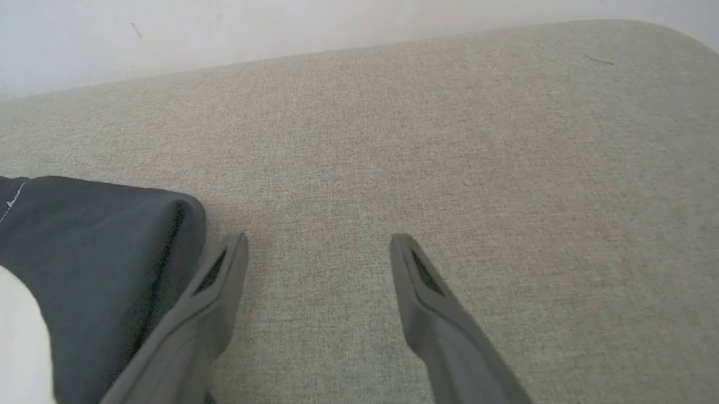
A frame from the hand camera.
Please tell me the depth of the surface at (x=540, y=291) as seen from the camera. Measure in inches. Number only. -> 6.9
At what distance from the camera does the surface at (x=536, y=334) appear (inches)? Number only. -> 6.4
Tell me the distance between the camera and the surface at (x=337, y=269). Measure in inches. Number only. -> 7.2
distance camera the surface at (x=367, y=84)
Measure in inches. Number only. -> 11.5
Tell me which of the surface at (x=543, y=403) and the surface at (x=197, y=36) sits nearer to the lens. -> surface at (x=543, y=403)
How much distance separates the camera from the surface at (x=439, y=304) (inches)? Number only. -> 3.4
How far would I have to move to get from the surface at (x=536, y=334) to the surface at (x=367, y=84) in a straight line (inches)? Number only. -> 8.1
